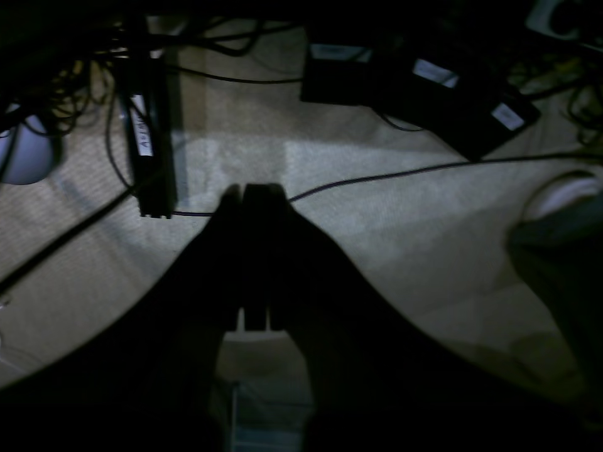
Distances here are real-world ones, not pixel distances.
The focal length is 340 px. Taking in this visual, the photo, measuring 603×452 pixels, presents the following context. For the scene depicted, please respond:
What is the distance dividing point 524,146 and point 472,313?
0.484 metres

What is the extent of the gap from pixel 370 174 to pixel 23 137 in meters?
0.631

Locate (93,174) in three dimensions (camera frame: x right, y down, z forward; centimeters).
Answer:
(-40.8, -10.1, 65.4)

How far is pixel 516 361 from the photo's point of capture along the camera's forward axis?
108.4 centimetres

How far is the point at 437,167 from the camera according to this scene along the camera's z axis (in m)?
0.649

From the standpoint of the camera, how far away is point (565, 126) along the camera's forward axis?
0.595 meters

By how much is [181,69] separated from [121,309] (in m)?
0.685

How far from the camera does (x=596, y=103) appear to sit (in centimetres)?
55.1

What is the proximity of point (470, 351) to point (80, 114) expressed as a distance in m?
1.147

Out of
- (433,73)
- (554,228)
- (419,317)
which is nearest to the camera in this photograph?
(433,73)

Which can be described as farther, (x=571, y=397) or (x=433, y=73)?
(x=571, y=397)

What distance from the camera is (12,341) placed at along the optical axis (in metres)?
1.014

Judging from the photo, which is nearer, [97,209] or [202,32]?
[202,32]

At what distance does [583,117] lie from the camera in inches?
22.52

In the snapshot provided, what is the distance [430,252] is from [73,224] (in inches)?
31.25

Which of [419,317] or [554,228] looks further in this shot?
[419,317]

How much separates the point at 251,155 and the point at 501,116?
40.7cm

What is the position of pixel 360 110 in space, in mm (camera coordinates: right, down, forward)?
(96, -192, 576)

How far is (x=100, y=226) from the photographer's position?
28.96 inches

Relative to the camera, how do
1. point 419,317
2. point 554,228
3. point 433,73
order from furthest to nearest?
point 419,317, point 554,228, point 433,73

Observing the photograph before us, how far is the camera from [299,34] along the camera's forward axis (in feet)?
1.638

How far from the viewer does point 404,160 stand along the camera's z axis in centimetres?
63.8

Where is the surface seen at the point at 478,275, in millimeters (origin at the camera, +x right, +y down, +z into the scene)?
(416, 118, 835)
